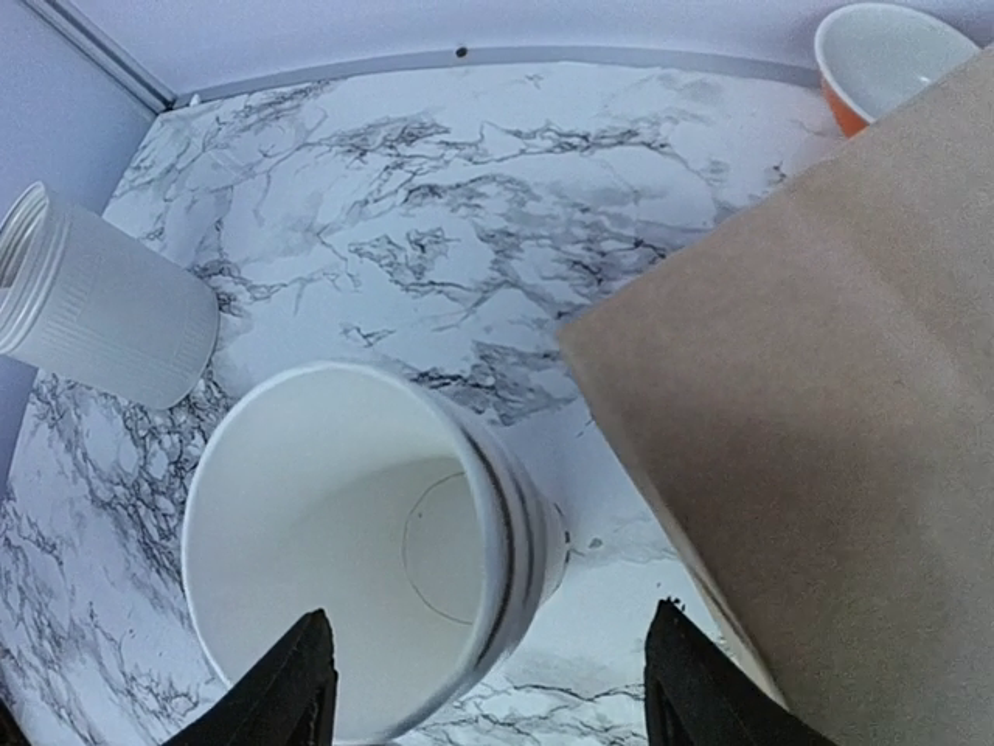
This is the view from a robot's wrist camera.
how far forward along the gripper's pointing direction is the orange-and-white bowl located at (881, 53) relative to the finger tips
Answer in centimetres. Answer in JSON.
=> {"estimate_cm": 19.9}
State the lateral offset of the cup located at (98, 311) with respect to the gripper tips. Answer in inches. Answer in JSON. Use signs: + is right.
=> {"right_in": -8.9}
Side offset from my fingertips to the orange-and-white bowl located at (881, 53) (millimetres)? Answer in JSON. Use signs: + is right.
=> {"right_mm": 222}
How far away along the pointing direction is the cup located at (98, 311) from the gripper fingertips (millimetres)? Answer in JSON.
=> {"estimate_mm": 184}
